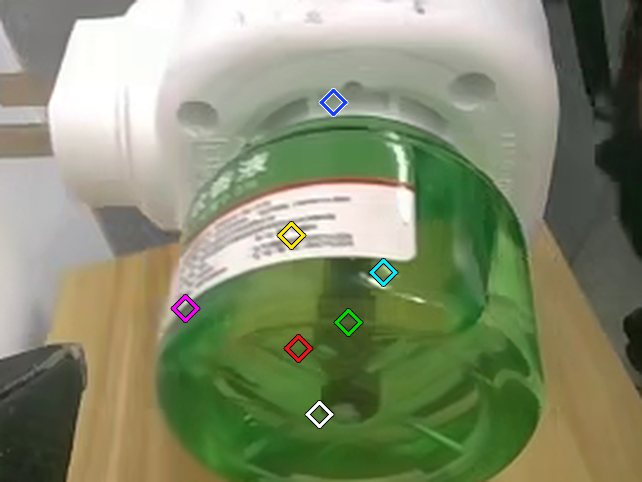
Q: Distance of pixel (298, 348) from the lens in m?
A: 0.095 m
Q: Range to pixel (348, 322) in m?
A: 0.092 m
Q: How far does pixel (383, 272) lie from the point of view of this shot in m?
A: 0.091 m
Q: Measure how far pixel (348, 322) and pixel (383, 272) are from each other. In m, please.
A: 0.006 m
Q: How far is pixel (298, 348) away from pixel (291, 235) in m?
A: 0.012 m
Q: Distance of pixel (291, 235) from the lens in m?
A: 0.094 m
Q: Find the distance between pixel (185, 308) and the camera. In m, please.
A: 0.096 m
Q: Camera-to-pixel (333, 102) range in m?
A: 0.111 m
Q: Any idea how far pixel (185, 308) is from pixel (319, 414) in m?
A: 0.019 m
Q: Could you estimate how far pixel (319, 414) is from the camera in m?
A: 0.101 m
